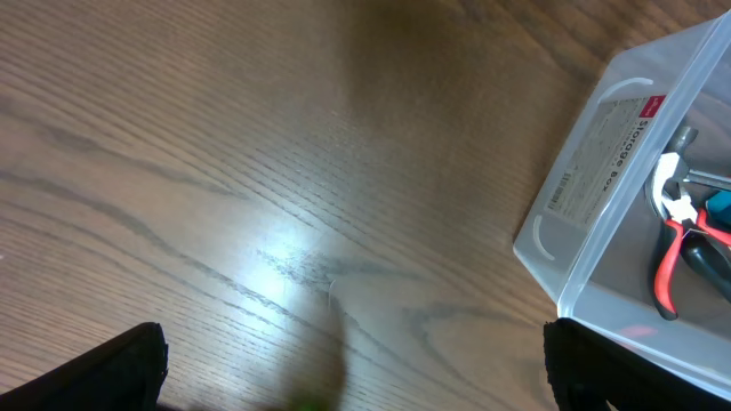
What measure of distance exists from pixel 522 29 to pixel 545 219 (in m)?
0.132

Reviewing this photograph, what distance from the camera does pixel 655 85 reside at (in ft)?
0.638

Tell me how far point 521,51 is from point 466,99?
0.049 m

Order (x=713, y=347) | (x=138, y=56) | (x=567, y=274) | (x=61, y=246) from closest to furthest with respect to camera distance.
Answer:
1. (x=567, y=274)
2. (x=138, y=56)
3. (x=61, y=246)
4. (x=713, y=347)

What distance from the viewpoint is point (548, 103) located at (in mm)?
266

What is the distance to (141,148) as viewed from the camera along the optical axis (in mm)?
265

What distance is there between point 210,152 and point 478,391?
0.965 ft

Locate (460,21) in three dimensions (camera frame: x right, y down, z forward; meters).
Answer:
(0.063, -0.127, 0.252)

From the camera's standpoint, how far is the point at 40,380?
0.212ft

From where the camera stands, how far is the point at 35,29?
24.5cm

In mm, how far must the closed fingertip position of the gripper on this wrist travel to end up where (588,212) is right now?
163

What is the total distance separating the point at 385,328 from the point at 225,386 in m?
0.146

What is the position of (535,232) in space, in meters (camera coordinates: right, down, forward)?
(0.117, 0.018, 0.260)

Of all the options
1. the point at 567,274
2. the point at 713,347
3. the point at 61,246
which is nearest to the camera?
the point at 567,274

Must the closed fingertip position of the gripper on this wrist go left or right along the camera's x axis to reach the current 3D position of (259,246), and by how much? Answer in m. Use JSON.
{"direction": "left", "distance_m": 0.082}

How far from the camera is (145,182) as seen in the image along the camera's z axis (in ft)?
0.888

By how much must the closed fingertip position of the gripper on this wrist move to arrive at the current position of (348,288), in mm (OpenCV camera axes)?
(-14, 31, 200)

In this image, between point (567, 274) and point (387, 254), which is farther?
point (387, 254)

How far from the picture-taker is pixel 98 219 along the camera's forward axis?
0.276 m

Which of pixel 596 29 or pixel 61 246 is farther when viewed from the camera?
pixel 61 246

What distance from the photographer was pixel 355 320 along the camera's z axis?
0.302 meters

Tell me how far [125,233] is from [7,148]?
0.097 metres

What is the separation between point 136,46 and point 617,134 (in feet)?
1.017

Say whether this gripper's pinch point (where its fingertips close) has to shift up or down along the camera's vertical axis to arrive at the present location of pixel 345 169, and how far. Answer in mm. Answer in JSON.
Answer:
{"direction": "up", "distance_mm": 61}

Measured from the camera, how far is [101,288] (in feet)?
0.948

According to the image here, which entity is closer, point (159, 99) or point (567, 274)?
point (567, 274)

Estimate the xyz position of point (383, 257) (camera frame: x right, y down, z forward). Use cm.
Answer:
(1.2, 4.0, 29.0)
